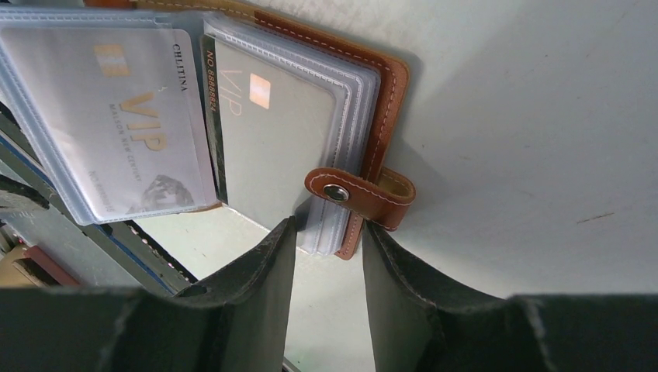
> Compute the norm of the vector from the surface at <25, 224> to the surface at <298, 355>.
around 55.5 cm
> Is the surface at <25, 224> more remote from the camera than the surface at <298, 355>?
yep
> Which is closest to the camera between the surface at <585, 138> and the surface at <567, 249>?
the surface at <585, 138>
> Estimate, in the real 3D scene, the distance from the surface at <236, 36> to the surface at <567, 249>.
around 13.2 cm
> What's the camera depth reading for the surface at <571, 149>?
around 9.3 cm
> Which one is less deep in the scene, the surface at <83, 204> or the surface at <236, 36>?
the surface at <236, 36>
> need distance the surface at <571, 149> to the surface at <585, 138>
around 0.5 cm
